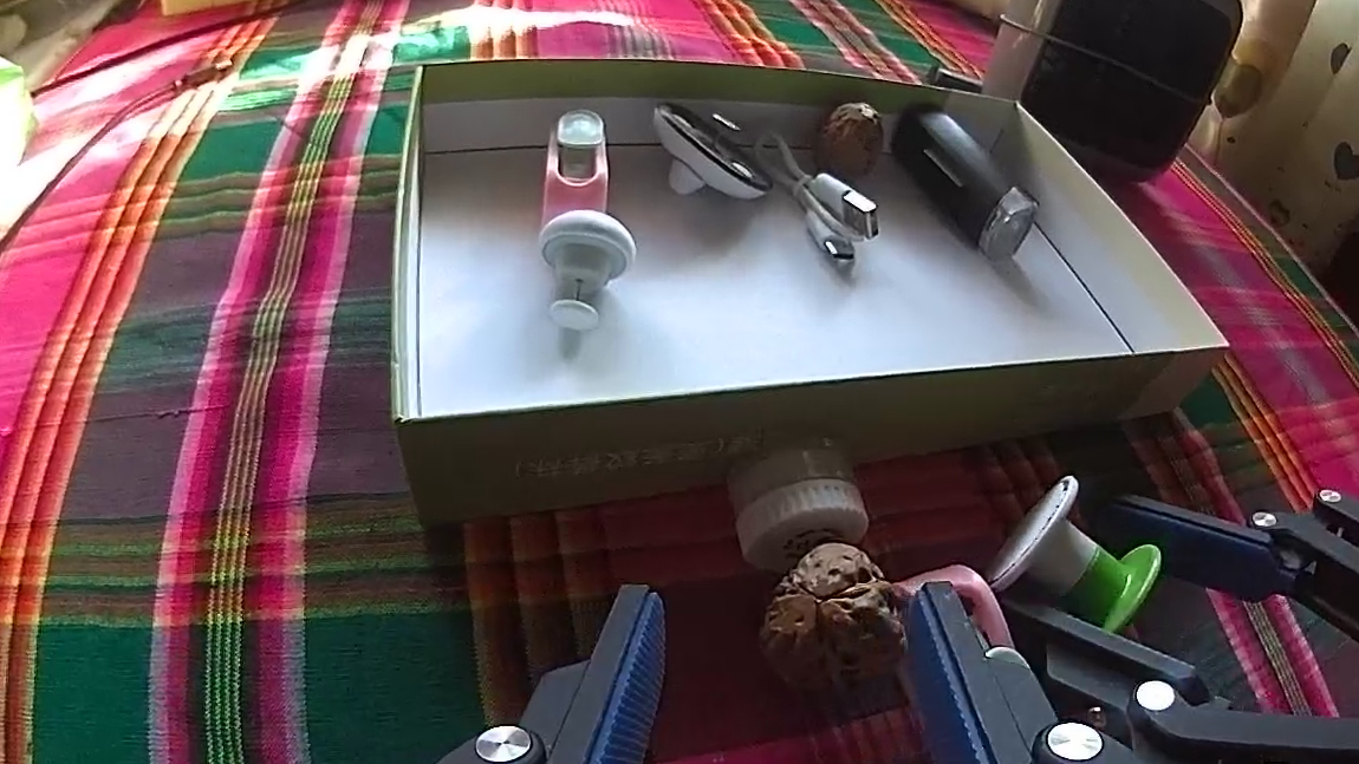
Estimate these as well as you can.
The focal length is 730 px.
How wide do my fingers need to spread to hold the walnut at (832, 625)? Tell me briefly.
2.4 cm, roughly.

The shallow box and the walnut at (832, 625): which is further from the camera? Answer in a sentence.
That would be the shallow box.

